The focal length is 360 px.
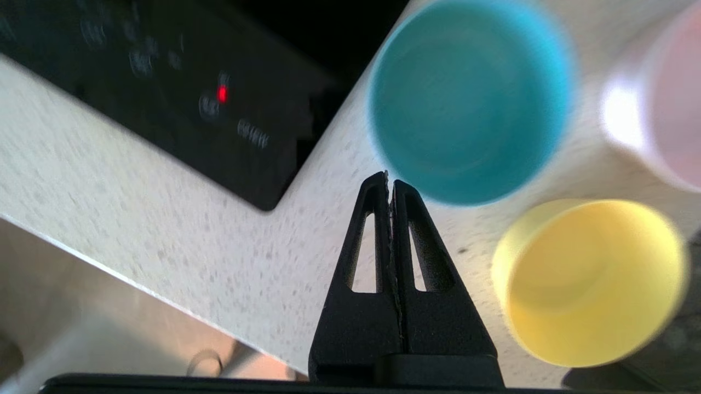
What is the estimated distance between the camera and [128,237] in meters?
0.246

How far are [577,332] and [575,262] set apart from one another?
5.1cm

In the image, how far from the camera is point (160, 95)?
0.720ft

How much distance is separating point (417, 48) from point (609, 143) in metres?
0.159

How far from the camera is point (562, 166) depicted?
25.4 cm

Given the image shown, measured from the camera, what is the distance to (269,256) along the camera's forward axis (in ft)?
0.838

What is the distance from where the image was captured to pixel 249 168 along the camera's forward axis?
0.235 metres

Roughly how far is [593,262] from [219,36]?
1.007 ft

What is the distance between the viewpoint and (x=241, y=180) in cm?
23.7

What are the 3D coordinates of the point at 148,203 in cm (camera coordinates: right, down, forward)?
(-13.8, 0.1, 24.0)

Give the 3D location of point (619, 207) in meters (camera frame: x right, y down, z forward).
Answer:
(0.171, 0.004, 0.225)

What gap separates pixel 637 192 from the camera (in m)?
0.266

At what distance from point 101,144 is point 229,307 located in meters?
0.141

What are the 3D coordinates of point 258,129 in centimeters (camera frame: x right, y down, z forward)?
(-6.0, -4.6, 22.9)

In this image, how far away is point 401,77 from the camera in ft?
0.726

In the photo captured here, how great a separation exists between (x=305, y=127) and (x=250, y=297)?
0.433 feet

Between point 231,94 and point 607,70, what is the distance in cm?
25.0

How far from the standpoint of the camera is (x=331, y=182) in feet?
0.807
